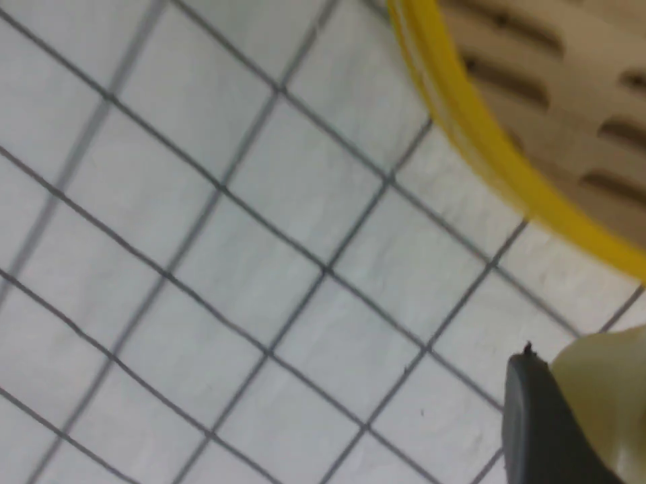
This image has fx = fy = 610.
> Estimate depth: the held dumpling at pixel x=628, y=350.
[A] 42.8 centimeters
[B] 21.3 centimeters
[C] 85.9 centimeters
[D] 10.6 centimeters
D
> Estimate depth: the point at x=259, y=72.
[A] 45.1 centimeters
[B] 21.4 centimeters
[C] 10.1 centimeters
B
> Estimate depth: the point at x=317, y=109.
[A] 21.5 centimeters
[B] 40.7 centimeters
A
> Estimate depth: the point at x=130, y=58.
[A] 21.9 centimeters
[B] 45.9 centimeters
A
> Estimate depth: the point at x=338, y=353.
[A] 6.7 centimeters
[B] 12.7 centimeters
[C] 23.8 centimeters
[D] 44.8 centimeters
C
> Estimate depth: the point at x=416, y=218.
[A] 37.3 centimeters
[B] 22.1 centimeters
B
